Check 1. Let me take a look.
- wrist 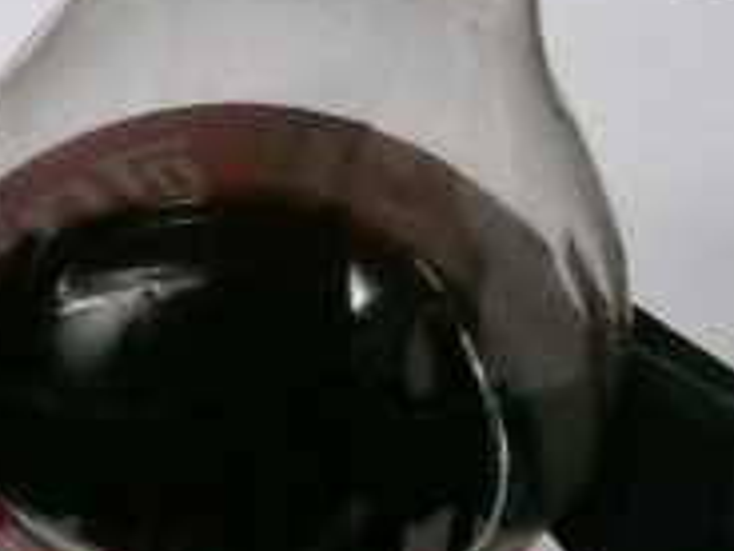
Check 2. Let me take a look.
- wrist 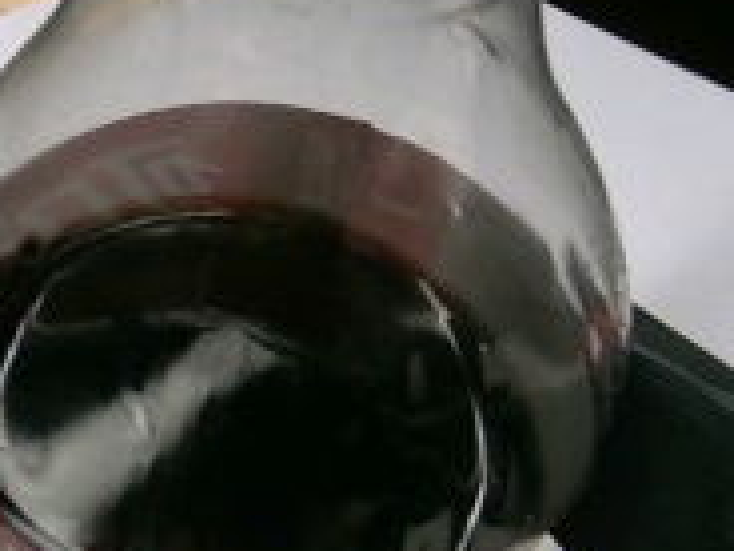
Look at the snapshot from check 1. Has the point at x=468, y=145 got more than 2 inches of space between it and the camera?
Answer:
yes
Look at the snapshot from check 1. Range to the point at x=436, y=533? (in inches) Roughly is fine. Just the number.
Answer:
3
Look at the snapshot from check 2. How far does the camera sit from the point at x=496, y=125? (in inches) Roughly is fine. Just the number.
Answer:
3
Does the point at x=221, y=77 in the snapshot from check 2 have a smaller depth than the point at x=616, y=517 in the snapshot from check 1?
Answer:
yes
